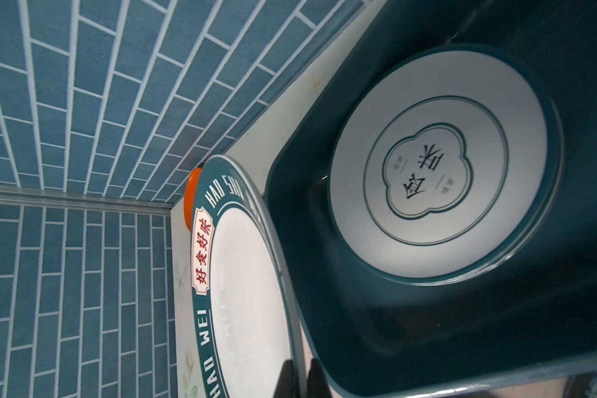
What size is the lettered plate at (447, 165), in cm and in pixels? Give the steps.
Real size ≈ 17.6 cm
Edge pixels: (368, 92), (525, 242)
Apparent size = √((525 − 368)² + (242 − 92)²) = 217 px
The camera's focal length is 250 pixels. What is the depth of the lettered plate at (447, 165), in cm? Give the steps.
Distance from the camera = focal length × real size / apparent size = 250 × 17.6 / 217 = 20.3 cm
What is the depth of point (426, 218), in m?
0.209
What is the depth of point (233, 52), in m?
0.364
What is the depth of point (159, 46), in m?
0.339
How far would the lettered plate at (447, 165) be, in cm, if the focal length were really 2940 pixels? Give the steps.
Distance from the camera = focal length × real size / apparent size = 2940 × 17.6 / 217 = 238.5 cm
